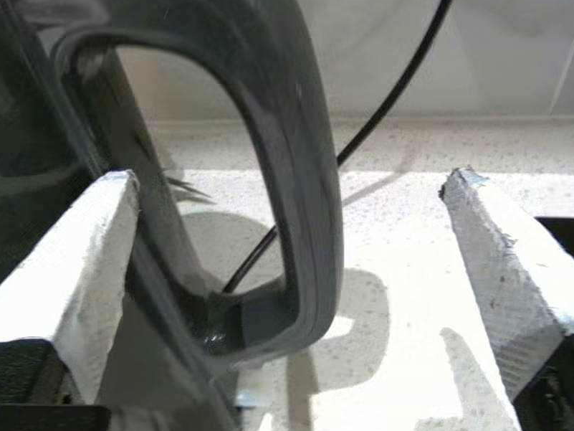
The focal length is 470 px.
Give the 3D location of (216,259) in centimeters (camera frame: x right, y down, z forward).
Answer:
(-5.3, 3.3, 34.2)

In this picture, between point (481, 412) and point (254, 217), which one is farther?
point (254, 217)

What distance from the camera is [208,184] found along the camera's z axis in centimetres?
38.6

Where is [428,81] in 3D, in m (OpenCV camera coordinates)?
(0.099, -0.095, 0.335)

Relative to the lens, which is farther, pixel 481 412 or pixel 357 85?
pixel 357 85

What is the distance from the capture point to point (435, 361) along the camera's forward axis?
0.908ft

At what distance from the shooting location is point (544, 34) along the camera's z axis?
1.010ft

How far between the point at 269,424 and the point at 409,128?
23.4 centimetres

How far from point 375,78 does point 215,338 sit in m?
0.230

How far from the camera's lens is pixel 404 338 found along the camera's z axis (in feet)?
0.945

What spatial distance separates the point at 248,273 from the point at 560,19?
0.259 metres

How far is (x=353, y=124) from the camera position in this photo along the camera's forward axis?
1.197 feet

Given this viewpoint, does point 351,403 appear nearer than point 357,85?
Yes

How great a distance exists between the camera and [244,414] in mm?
259

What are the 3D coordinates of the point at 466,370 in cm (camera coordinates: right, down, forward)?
(10.1, 8.8, 27.1)

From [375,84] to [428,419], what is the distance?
0.221 meters

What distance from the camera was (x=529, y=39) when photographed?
310 millimetres

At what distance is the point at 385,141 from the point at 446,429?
0.209 metres

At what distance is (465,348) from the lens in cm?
28.0

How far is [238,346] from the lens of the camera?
18.4cm

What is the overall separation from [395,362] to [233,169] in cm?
19.7
